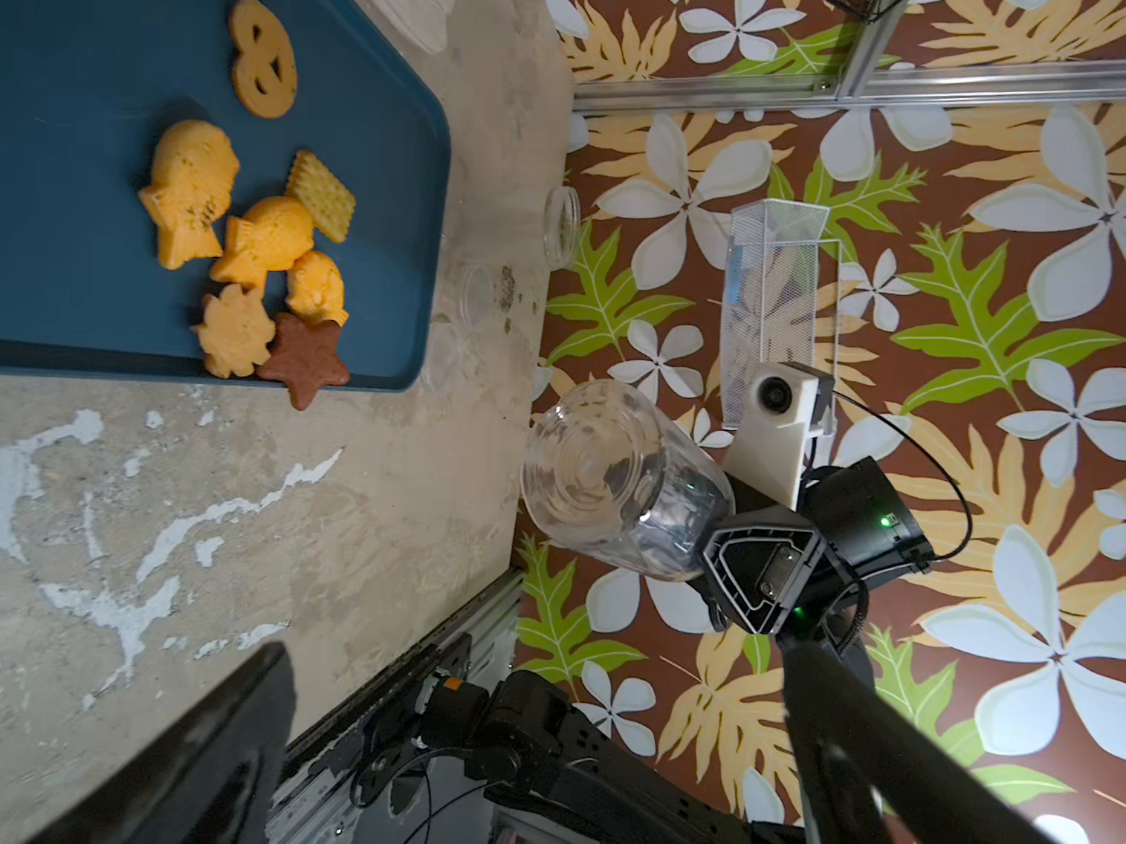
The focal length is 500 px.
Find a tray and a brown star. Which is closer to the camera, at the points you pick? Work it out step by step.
Tray: at (33, 65), depth: about 17.7 cm
Brown star: at (305, 365), depth: about 28.5 cm
Depths: 17.7 < 28.5
Closer: tray
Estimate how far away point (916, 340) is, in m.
0.667
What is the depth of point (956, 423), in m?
0.647
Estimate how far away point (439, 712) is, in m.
0.500
